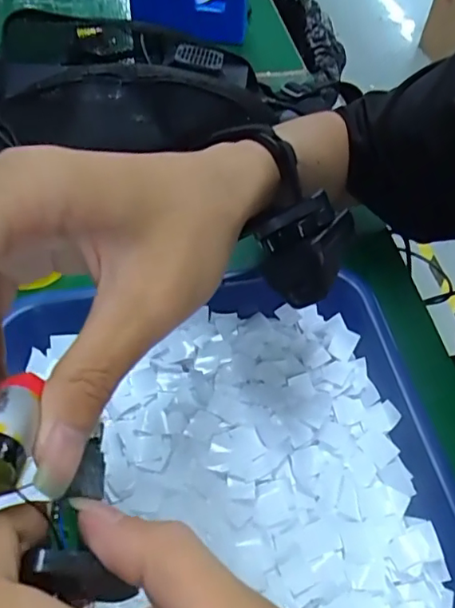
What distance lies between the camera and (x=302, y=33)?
3.688 feet

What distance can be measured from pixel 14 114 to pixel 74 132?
0.160ft

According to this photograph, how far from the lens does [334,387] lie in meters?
0.334

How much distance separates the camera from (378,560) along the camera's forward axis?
0.274m

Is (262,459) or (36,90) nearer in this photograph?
(262,459)

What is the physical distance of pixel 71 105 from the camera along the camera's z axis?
17.40 inches

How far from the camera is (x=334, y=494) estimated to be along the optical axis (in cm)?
29.1

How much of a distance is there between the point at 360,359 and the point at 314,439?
66 millimetres

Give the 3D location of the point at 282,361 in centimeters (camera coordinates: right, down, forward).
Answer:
(3.5, 3.7, 34.3)

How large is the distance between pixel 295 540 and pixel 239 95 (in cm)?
36.0

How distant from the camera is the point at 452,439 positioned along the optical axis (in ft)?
1.166

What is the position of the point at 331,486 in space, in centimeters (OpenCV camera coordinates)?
(5.7, 10.1, 29.4)

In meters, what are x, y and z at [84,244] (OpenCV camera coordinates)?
(-0.042, -0.017, 0.154)

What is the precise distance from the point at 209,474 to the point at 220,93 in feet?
1.055

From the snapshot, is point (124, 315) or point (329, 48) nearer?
point (124, 315)

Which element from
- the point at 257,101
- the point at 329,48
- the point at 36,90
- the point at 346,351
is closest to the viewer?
the point at 346,351

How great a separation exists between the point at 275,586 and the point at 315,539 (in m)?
0.031

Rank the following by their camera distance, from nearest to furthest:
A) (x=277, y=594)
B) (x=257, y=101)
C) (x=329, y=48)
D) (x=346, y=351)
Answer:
(x=277, y=594), (x=346, y=351), (x=257, y=101), (x=329, y=48)

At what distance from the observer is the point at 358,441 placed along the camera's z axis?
1.011 feet

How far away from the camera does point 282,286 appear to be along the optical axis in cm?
24.7

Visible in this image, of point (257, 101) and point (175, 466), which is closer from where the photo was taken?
point (175, 466)

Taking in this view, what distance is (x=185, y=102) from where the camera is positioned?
0.454m

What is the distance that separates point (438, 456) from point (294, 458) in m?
0.079
